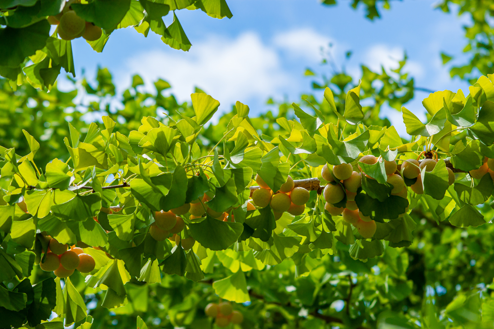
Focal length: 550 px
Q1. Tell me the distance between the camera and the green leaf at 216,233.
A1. Roughly 74.3 centimetres from the viewpoint.

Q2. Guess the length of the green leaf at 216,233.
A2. About 6.7 centimetres, I think.

